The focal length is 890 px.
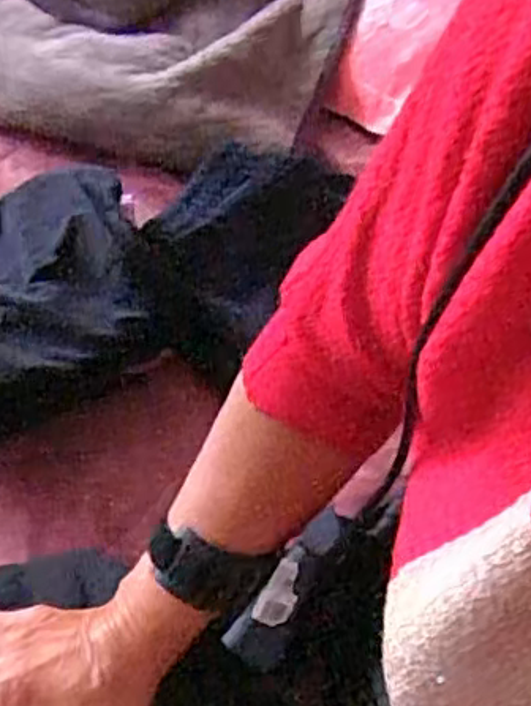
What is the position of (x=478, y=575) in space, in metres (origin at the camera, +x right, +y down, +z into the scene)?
(0.071, 0.075, 0.302)

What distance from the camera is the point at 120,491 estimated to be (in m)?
0.722

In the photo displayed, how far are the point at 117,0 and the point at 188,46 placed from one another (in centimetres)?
10.4

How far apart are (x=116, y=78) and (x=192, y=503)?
626 millimetres

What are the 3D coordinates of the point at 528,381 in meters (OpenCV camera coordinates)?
(0.082, 0.010, 0.296)

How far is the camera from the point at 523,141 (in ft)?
0.868

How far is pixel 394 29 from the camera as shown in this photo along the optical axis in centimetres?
101.0

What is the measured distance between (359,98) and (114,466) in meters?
0.507

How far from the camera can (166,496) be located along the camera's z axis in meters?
0.723

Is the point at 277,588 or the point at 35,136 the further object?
the point at 35,136

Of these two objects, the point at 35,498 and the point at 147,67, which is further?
the point at 147,67

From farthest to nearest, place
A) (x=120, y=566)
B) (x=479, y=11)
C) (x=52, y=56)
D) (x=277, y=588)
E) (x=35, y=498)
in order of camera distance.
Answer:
(x=52, y=56), (x=35, y=498), (x=120, y=566), (x=277, y=588), (x=479, y=11)

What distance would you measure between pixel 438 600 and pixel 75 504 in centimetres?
44.7

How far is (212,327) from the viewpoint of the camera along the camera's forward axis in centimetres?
75.9

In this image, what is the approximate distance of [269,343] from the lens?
452 millimetres

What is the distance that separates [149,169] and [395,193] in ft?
2.129

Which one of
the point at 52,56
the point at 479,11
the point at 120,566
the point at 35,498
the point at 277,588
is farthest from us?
the point at 52,56

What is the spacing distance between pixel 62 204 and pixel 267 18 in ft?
1.177

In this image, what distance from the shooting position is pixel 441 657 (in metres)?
0.330

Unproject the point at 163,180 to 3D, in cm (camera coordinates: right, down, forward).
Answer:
(-11.0, -17.9, 96.0)

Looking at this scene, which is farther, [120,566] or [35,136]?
[35,136]

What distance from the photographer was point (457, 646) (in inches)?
12.74

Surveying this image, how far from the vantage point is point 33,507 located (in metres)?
0.703
